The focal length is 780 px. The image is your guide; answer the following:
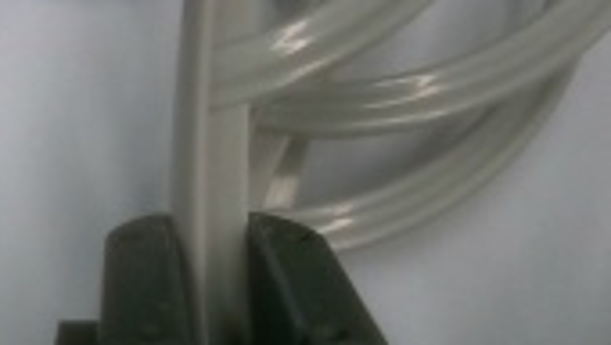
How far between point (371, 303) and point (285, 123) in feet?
0.157

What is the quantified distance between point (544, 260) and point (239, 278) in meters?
0.091

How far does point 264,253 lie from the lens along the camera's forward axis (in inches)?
3.54

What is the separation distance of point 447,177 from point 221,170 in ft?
0.197

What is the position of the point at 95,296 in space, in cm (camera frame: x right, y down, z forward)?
(-3.8, 2.2, 13.6)

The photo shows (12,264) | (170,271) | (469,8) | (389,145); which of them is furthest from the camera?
(469,8)

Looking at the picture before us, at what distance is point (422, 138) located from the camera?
0.508ft

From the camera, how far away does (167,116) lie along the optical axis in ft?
0.482

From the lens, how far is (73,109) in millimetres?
141

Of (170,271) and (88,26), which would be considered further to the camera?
(88,26)

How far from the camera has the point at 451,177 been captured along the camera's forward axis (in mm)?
146

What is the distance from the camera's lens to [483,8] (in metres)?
0.175

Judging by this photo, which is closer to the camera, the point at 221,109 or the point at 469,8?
the point at 221,109

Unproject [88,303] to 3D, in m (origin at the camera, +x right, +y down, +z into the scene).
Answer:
(-0.039, 0.023, 0.135)

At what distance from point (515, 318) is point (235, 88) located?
91 millimetres

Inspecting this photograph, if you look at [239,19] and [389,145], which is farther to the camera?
[389,145]

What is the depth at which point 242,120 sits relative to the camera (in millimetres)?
99

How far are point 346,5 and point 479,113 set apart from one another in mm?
55

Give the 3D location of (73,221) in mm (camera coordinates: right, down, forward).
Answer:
(-42, 9, 137)

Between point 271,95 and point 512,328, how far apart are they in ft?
0.283

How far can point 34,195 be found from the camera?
135 mm

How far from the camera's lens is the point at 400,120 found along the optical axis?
13.0cm

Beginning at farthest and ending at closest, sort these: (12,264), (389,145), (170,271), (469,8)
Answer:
(469,8) → (389,145) → (12,264) → (170,271)
